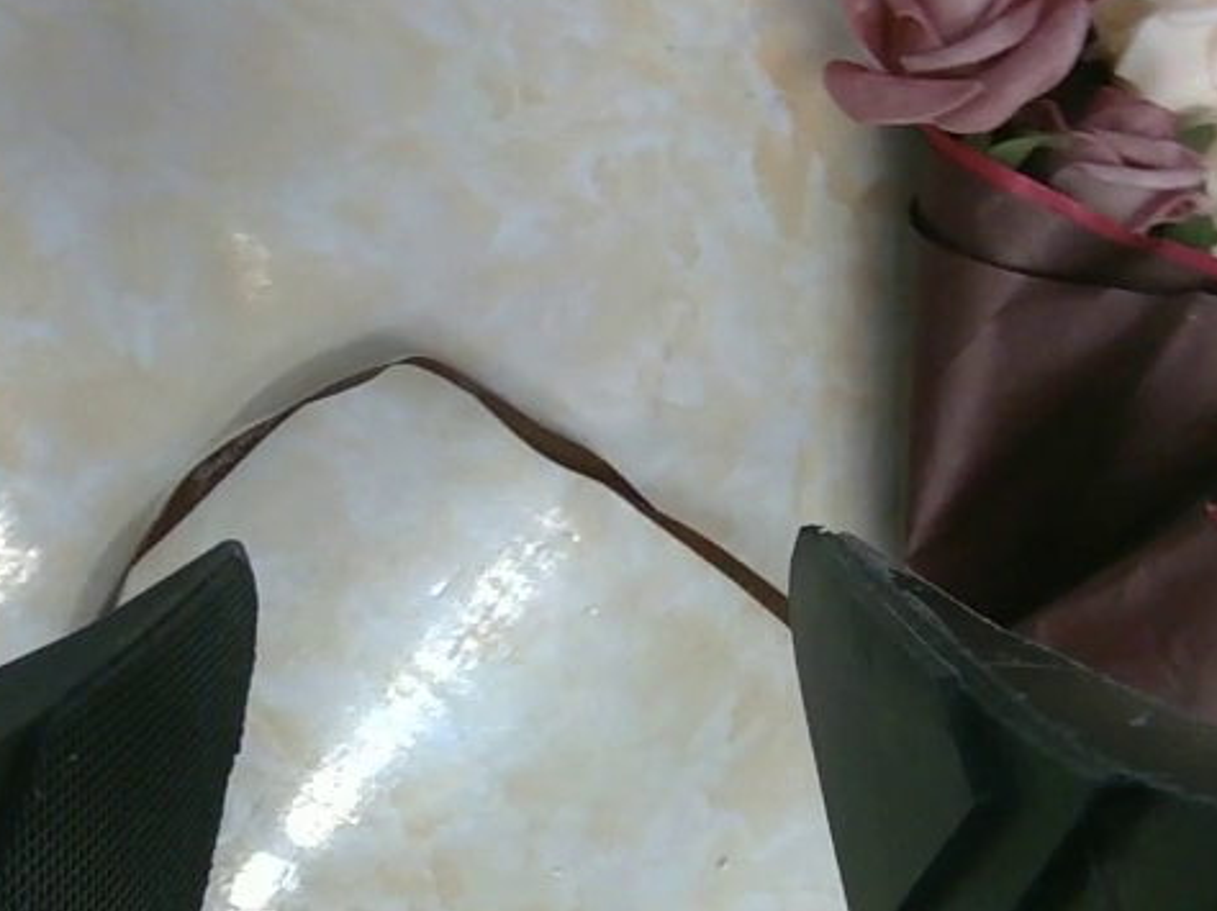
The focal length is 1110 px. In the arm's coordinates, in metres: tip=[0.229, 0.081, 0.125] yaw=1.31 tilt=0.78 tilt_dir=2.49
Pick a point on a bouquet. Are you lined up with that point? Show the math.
Bouquet: pixel (1066, 44)
Where the gripper would land if lowered vertically: (365, 428)
Error right in the picture ≈ 0.138 m
Error up in the picture ≈ 0.083 m
Picture right, in the arm's axes = (cos(yaw), sin(yaw)) = (cos(1.31), sin(1.31)) = (0.258, 0.966)
Picture up, in the arm's axes = (-sin(yaw), cos(yaw)) = (-0.966, 0.258)
Move = error right * picture right + error up * picture up = 0.138 * (0.258, 0.966) + 0.083 * (-0.966, 0.258) = (-0.045, 0.155) m
Goal = tip + move = (0.229, 0.081) + (-0.045, 0.155) = (0.184, 0.236) m
Distance to move = sqrt((-0.045)^2 + 0.155^2) = 0.161 m
Lined up (within 0.02 m)? 0.161 >= 0.02, so no
